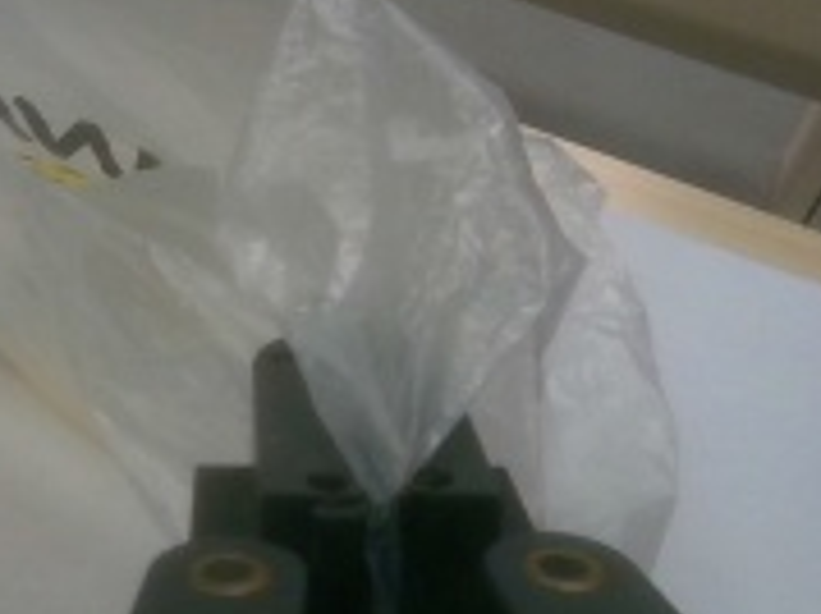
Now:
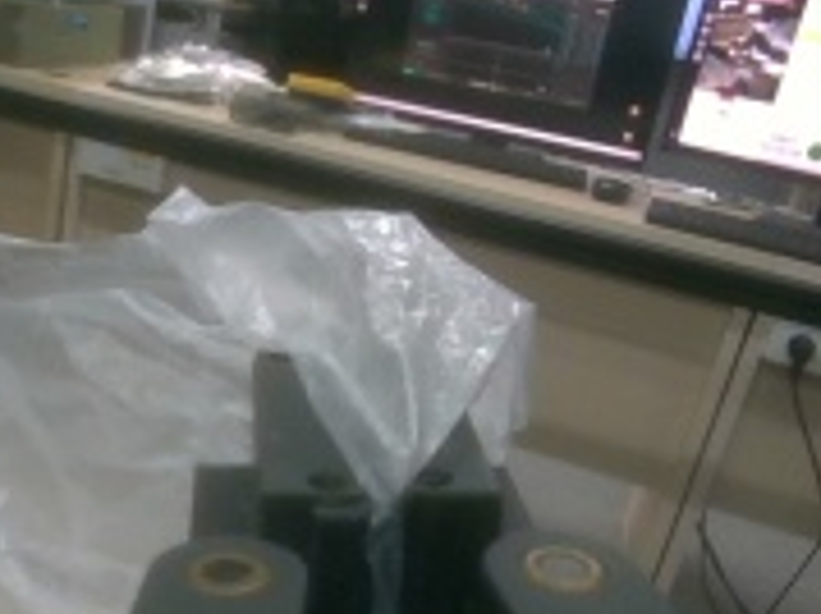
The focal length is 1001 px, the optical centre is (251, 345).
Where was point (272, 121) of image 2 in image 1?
out of view
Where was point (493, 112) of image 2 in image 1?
out of view
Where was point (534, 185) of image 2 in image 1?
out of view
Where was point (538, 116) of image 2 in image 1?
out of view
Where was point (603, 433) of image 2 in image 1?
[787, 40]
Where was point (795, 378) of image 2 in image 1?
out of view
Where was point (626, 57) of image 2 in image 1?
out of view
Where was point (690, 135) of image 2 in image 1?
out of view
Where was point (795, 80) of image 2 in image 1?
out of view
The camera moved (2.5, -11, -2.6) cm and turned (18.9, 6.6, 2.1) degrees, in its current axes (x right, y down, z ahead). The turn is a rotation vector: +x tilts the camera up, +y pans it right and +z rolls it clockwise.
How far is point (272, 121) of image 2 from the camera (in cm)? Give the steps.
Same point in image 1: out of view, so can't triangulate
Estimated depth ≈ 176.1 cm
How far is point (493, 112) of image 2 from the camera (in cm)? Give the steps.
Same point in image 1: out of view, so can't triangulate
Estimated depth ≈ 195.1 cm
